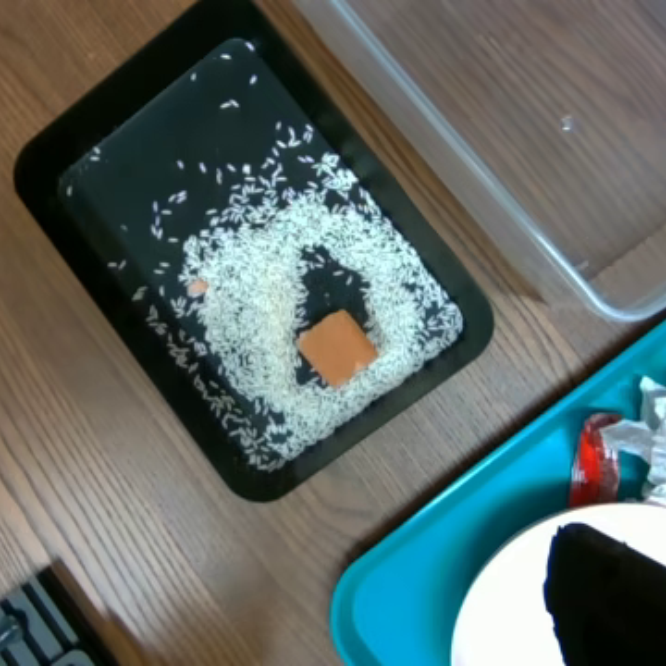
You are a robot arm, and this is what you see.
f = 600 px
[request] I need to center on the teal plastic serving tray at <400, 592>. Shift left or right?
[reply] right
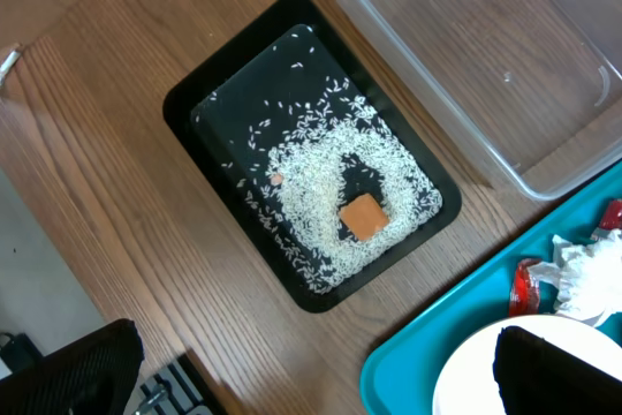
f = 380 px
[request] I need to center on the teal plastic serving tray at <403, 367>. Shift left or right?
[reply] right
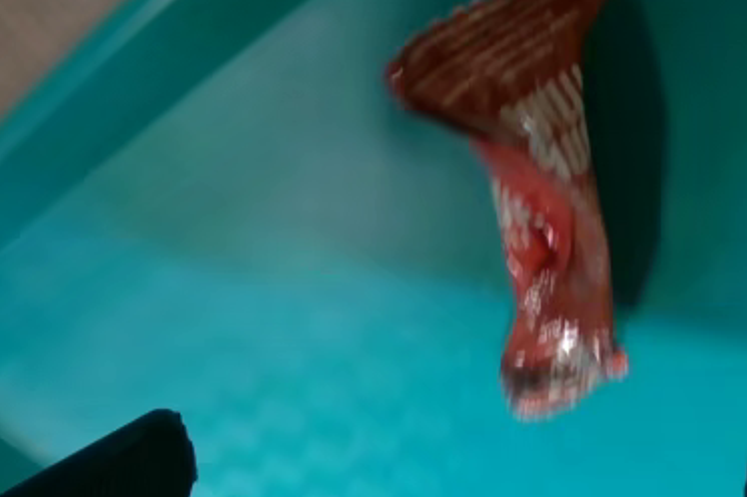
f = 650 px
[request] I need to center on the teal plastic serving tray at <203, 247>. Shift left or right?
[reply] left
